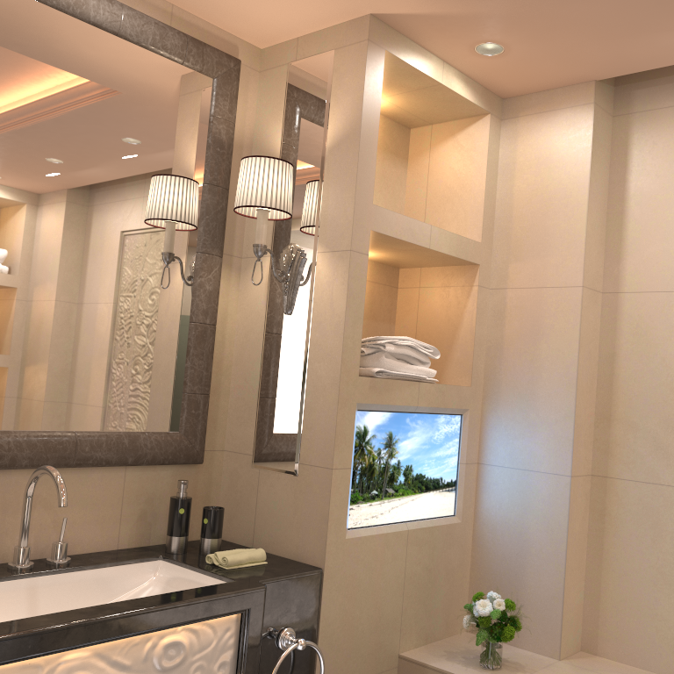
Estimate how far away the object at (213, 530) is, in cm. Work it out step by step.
Edge pixels: (210, 506), (207, 554)
True size ≈ 14.5 cm
Size in the image = √((210 − 207)² + (554 − 506)²) = 48 px
Focal length ≈ 780 px
Distance = focal length × true size ÷ size in the image = 780 × 14.5 ÷ 48 = 235.6 cm
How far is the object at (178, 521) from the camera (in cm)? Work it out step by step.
Edge pixels: (182, 479), (175, 554)
True size ≈ 22.1 cm
Size in the image = √((182 − 175)² + (554 − 479)²) = 75 px
Distance = focal length × true size ÷ size in the image = 780 × 22.1 ÷ 75 = 229.8 cm
